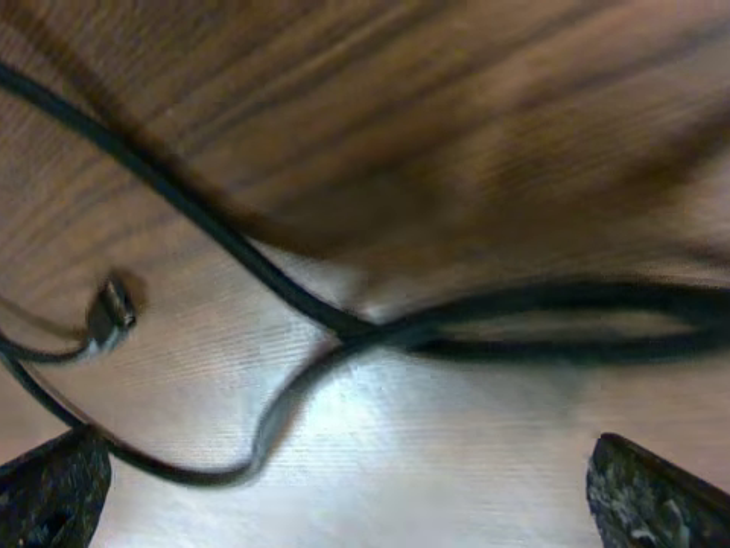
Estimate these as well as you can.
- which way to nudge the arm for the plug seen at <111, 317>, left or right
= left
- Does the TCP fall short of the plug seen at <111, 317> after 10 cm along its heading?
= No
